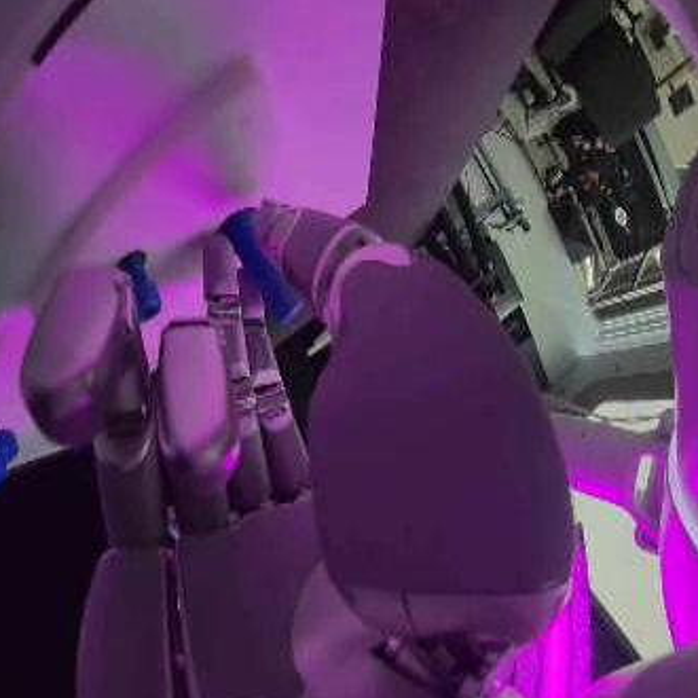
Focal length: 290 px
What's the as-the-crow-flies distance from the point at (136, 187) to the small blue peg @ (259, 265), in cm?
5.6 cm
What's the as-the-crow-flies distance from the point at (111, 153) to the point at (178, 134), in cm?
2.1 cm
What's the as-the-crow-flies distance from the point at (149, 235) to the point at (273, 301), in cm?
5.6 cm
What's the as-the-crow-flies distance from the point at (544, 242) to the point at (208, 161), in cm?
328.2 cm
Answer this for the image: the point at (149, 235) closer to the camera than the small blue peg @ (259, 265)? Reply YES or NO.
YES
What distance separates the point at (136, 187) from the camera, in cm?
6.8 cm
